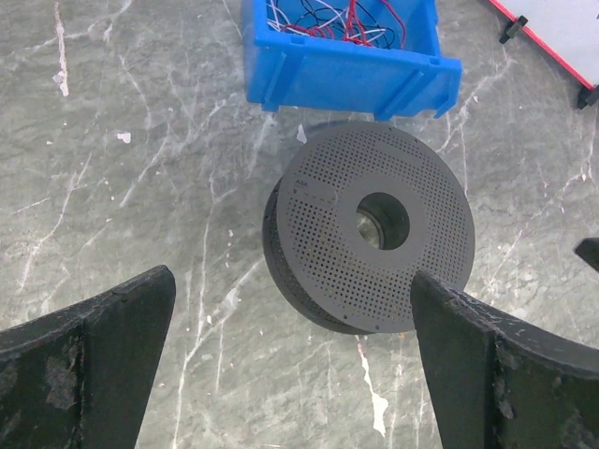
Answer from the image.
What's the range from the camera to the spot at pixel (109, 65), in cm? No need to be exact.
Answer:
The distance between the lens and the spot at pixel (109, 65) is 40 cm.
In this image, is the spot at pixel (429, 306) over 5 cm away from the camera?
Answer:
yes
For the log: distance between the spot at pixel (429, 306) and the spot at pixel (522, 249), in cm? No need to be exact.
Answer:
A straight line from the spot at pixel (429, 306) to the spot at pixel (522, 249) would be 44 cm long.
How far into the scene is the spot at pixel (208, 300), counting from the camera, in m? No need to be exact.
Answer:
The spot at pixel (208, 300) has a depth from the camera of 0.37 m.
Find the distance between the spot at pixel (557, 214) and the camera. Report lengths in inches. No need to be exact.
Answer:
Seen from the camera, the spot at pixel (557, 214) lies at a depth of 21 in.
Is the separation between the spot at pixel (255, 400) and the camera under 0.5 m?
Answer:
yes
